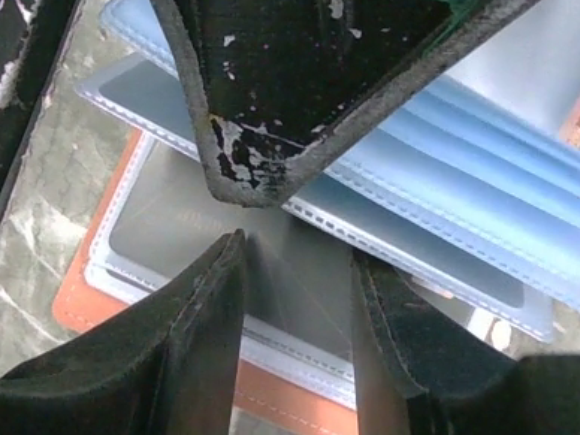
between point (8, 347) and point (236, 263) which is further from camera point (8, 347)
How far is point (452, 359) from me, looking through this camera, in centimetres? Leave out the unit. 7.9
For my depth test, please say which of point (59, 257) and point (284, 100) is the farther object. point (59, 257)
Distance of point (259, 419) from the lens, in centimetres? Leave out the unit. 17.6
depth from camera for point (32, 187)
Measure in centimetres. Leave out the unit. 17.2
